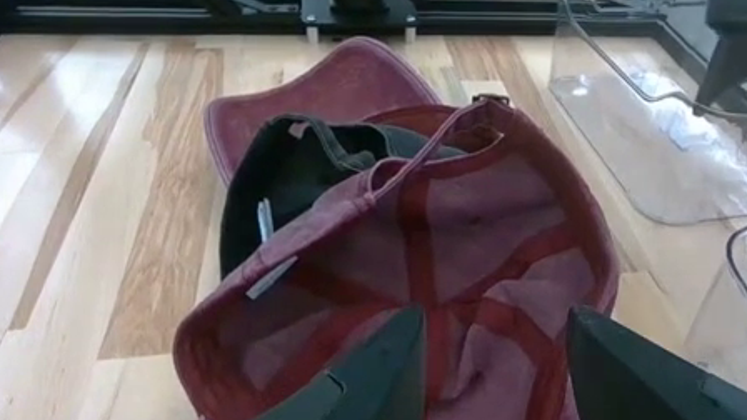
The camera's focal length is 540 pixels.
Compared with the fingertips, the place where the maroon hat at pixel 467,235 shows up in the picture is higher.
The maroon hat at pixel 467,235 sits 18.8 centimeters from the gripper's fingertips.
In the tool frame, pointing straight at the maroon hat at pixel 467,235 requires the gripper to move down.
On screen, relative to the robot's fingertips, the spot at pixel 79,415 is lower.
